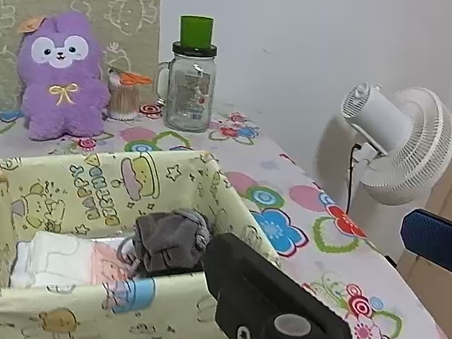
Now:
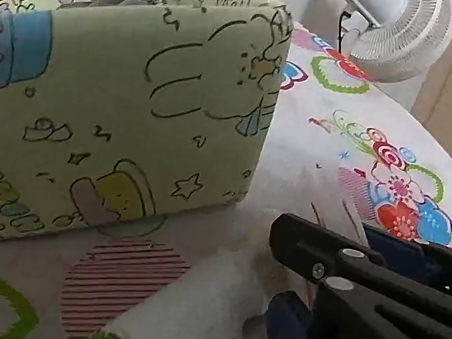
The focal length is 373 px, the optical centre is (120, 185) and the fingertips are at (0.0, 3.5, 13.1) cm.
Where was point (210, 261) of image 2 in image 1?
out of view
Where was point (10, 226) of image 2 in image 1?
out of view
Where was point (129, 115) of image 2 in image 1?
[186, 321]
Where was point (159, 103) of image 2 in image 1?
[202, 315]
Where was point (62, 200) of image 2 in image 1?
out of view
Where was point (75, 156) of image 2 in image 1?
[154, 338]
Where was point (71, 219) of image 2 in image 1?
out of view
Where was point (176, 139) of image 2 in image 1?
[209, 329]
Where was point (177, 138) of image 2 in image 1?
[210, 329]
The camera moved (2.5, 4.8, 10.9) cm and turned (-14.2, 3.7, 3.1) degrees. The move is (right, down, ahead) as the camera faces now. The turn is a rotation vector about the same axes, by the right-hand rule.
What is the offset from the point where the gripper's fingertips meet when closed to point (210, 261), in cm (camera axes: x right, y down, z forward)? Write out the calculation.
Match in image 1: out of view, so can't triangulate
Depth by eye: about 14.2 cm
Right of the camera = (x - centre x) * depth / focal length = (210 - 120) * 14.2 / 373 = 3.4 cm
Down from the camera = (y - centre y) * depth / focal length = (261 - 185) * 14.2 / 373 = 2.9 cm
From the fingertips = (right, down, depth) - fingertips = (3.4, 2.9, 14.2) - (0.0, 3.5, 13.1) = (3.4, -0.6, 1.1) cm
Is that point where the fingertips would close? maybe
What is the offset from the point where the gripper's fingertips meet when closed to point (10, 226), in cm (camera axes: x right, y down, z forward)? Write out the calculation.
Match in image 1: out of view, so can't triangulate
Depth by eye: about 14.5 cm
Right of the camera = (x - centre x) * depth / focal length = (10 - 120) * 14.5 / 373 = -4.3 cm
Down from the camera = (y - centre y) * depth / focal length = (226 - 185) * 14.5 / 373 = 1.6 cm
From the fingertips = (right, down, depth) - fingertips = (-4.3, 1.6, 14.5) - (0.0, 3.5, 13.1) = (-4.3, -1.9, 1.4) cm
Is that point where the fingertips would close? no
